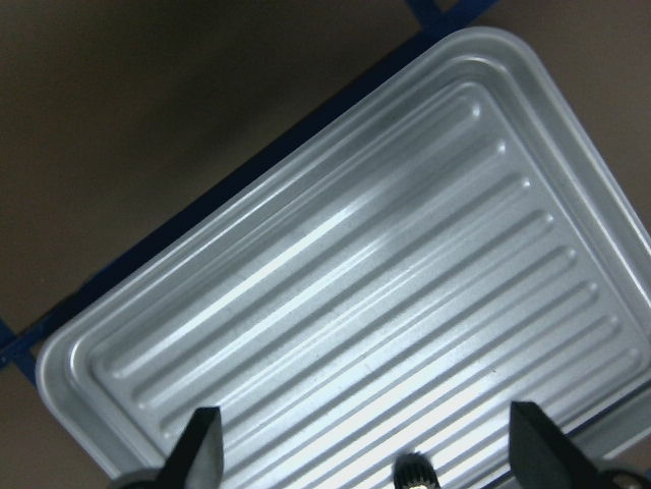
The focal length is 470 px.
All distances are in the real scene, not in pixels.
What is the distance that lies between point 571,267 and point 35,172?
242 millimetres

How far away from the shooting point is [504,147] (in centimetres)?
20.4

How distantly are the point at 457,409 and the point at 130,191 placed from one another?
0.181m

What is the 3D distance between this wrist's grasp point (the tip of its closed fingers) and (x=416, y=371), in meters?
0.067

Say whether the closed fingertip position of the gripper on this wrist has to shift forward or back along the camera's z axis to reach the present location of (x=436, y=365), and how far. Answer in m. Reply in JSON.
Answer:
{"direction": "forward", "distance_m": 0.060}

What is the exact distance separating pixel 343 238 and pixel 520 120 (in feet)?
0.300

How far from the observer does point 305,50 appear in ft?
0.649

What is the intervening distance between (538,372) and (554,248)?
0.195 feet

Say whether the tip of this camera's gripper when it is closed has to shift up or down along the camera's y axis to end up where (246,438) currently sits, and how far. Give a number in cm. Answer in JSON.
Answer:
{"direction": "down", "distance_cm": 3.4}

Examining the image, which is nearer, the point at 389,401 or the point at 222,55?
the point at 222,55

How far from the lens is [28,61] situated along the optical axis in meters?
0.198

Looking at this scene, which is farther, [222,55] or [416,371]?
[416,371]

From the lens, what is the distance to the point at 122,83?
19.9 cm

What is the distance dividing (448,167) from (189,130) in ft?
0.371

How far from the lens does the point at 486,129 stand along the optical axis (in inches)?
7.96

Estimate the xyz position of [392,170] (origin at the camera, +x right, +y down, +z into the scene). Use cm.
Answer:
(2.6, -3.1, 20.4)

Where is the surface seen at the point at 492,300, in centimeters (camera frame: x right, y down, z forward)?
(7.4, 2.7, 21.5)

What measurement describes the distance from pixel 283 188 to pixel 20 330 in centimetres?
13.9

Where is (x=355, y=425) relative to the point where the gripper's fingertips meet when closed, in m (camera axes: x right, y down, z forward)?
(0.001, 0.028, 0.064)

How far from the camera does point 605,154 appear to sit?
207 mm

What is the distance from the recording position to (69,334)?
0.688ft

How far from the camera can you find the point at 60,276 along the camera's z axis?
21.3 centimetres

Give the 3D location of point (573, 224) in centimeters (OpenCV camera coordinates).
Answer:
(10.8, -0.7, 21.0)

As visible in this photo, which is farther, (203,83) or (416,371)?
(416,371)

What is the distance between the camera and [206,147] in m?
0.204
